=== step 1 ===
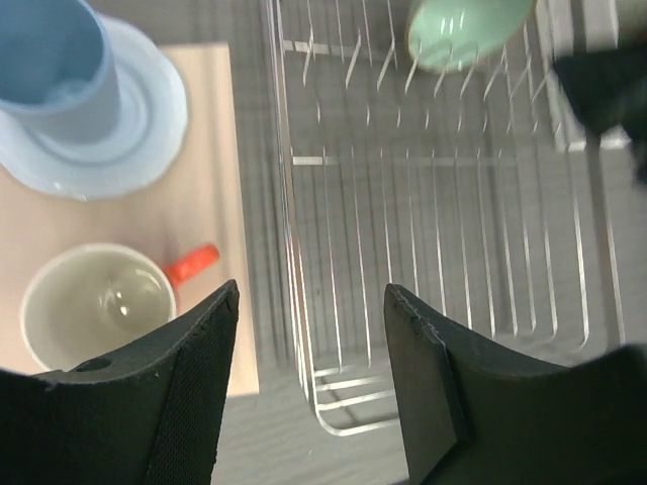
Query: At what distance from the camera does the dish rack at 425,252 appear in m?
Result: 0.426 m
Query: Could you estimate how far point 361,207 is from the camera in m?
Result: 0.404 m
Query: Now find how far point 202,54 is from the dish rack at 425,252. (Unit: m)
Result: 0.290 m
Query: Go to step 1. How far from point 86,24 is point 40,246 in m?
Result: 0.169 m
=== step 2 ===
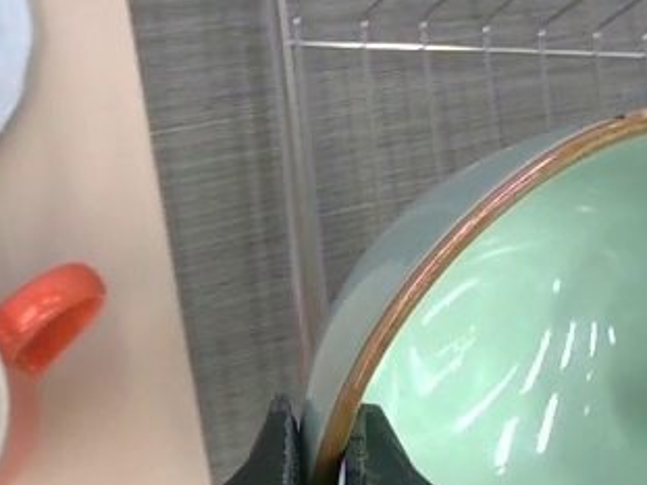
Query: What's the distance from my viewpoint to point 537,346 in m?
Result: 0.181 m
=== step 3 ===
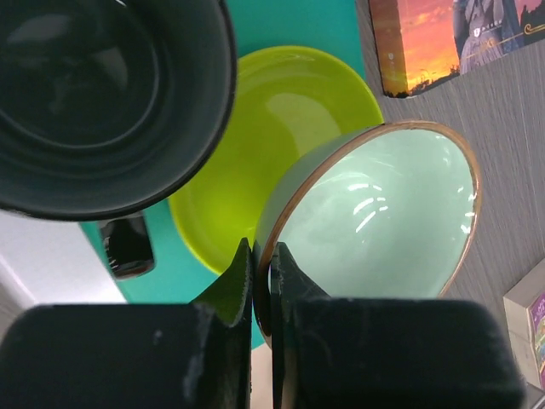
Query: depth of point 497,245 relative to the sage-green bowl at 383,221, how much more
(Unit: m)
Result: 0.191 m
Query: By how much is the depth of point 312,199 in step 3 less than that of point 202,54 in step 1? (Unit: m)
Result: 0.180 m
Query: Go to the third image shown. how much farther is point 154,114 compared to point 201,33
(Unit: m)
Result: 0.056 m
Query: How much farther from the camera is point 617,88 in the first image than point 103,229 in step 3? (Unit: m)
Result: 0.098 m
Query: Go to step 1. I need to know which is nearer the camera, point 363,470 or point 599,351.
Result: Point 363,470
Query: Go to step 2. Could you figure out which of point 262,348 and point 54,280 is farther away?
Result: Point 262,348
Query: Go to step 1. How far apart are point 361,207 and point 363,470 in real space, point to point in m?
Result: 0.260 m
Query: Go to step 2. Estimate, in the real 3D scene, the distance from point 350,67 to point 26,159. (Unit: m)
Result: 0.155 m
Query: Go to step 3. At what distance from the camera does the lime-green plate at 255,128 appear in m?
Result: 0.195 m
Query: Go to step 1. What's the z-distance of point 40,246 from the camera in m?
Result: 0.304 m
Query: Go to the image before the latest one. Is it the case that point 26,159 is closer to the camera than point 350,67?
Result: Yep
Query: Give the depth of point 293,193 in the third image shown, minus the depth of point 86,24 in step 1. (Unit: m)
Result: -0.123 m
